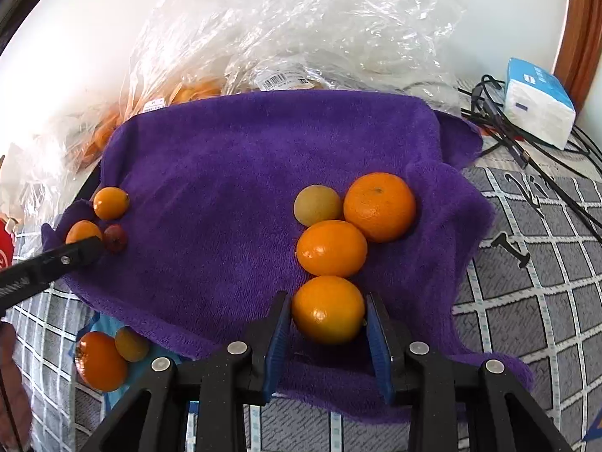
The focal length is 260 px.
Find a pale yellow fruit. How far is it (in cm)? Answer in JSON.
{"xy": [317, 205], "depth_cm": 14.5}
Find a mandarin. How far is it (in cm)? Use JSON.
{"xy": [380, 206], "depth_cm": 13.2}
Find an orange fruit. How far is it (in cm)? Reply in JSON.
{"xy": [328, 309], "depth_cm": 10.0}
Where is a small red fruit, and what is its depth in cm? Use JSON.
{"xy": [115, 238], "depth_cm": 15.4}
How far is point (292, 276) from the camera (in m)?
0.14
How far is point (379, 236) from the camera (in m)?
0.14
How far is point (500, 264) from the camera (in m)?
0.13
